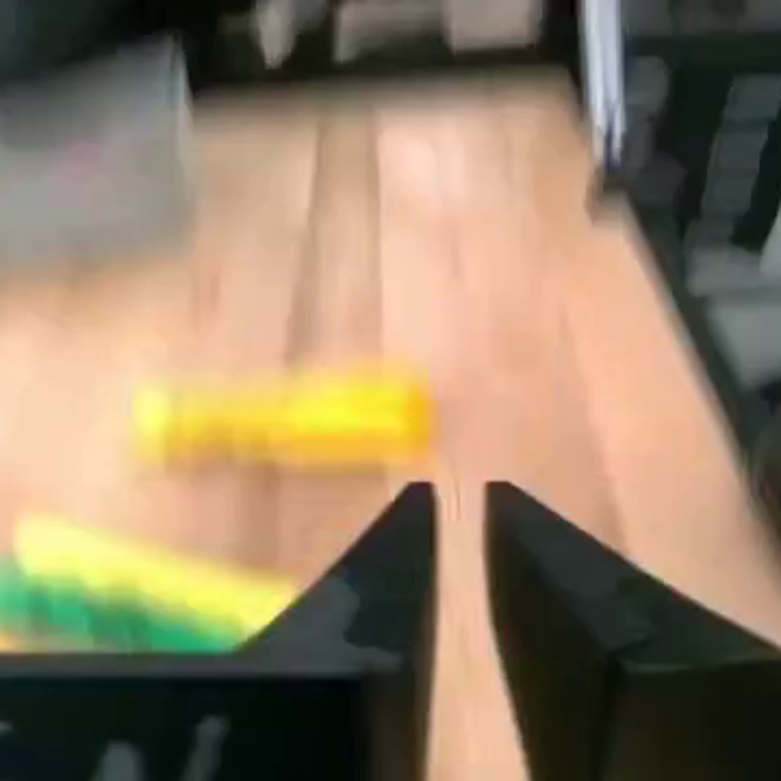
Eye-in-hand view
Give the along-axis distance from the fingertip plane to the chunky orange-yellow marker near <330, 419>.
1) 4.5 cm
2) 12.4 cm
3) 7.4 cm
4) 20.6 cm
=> 4) 20.6 cm
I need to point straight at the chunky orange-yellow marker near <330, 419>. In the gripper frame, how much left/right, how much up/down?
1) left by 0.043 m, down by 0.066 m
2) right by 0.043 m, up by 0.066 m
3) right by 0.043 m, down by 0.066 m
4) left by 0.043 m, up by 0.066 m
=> 1) left by 0.043 m, down by 0.066 m
